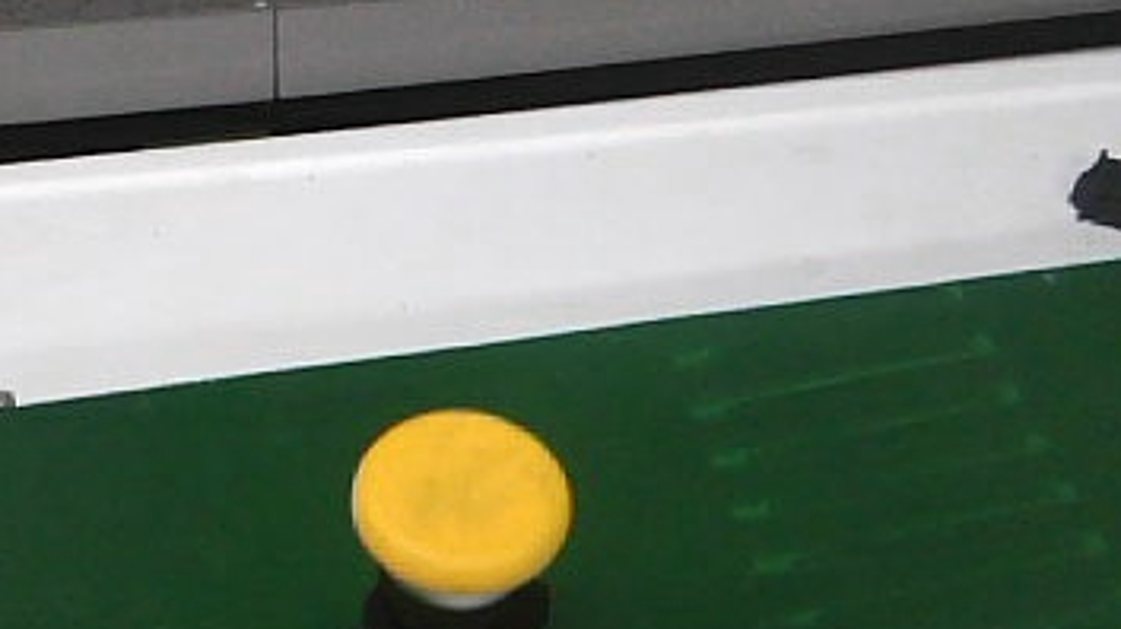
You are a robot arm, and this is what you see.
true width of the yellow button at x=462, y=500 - 3.9 cm
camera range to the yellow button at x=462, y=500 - 27.8 cm
